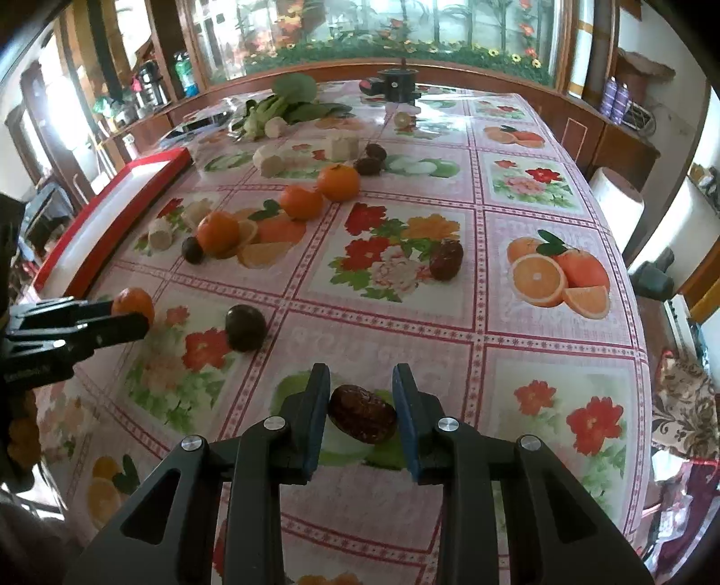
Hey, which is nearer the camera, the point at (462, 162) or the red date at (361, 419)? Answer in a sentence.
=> The red date at (361, 419) is closer.
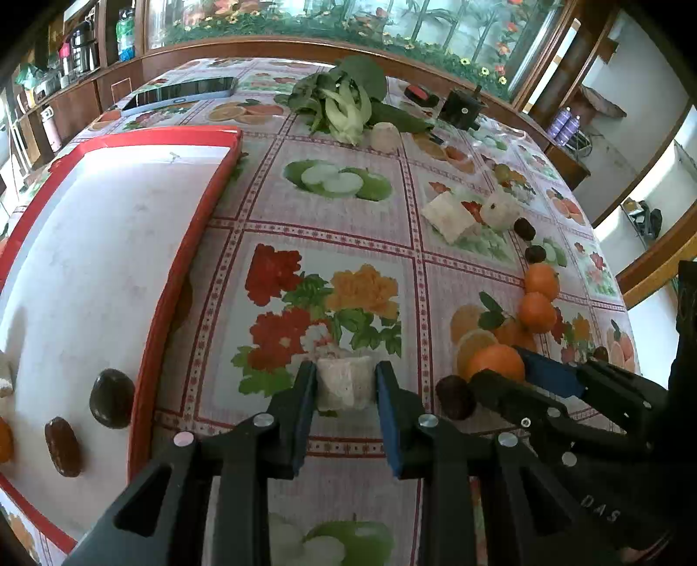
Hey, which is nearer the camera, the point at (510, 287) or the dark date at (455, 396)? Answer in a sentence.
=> The dark date at (455, 396) is closer.
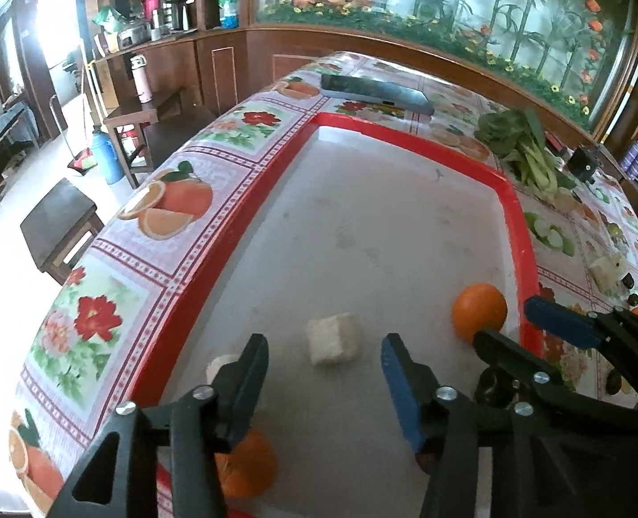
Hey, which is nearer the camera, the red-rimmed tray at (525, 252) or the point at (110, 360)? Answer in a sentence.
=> The point at (110, 360) is closer.
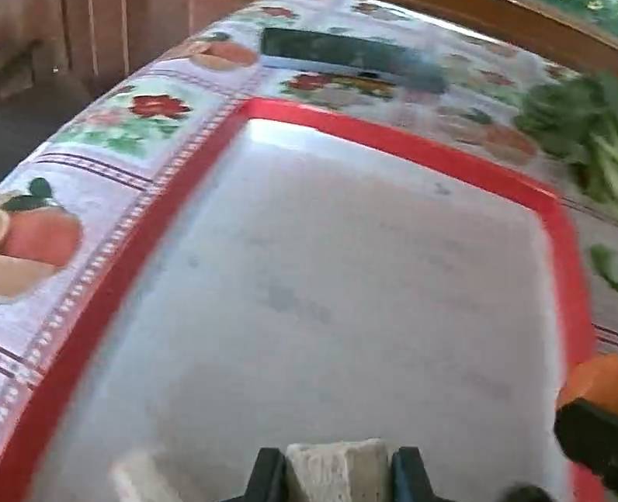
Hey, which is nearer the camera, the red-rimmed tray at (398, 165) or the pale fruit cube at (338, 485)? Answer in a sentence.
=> The pale fruit cube is closer.
